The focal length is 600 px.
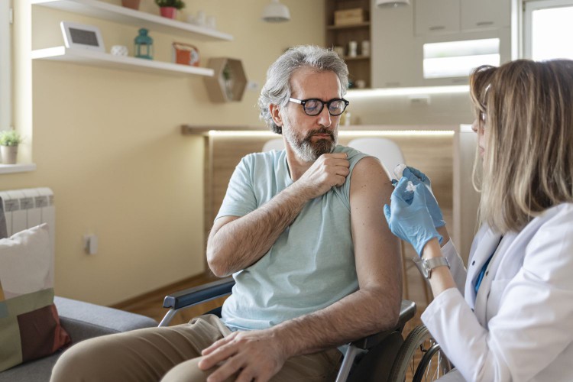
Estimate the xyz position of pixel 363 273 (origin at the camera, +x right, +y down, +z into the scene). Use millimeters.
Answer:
(188, 203, 1481)

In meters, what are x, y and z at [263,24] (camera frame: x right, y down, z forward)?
(-0.19, -1.43, 5.20)

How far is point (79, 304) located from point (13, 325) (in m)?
0.27

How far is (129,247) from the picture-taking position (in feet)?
12.7

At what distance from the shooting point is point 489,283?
1230 millimetres

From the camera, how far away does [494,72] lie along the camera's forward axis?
120cm

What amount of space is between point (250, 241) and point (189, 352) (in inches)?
12.3

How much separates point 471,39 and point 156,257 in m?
3.49

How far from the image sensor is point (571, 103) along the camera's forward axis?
1.12m

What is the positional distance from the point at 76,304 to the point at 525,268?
4.89 ft

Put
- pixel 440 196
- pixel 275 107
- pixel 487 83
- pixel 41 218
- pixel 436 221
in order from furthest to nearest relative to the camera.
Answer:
1. pixel 440 196
2. pixel 41 218
3. pixel 275 107
4. pixel 436 221
5. pixel 487 83

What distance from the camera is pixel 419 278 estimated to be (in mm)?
3787

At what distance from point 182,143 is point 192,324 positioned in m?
2.83

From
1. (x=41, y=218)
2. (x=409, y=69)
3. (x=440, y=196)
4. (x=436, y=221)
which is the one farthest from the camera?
(x=409, y=69)

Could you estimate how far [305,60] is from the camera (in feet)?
5.65

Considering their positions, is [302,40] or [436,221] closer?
[436,221]

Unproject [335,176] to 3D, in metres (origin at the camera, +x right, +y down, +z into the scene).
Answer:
(0.13, -0.04, 1.57)

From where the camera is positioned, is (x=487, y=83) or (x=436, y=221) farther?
(x=436, y=221)

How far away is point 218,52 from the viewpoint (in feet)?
15.1

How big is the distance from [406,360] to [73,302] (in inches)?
47.3

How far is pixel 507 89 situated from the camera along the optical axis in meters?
1.17

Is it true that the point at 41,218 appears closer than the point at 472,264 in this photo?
No

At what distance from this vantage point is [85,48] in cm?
323
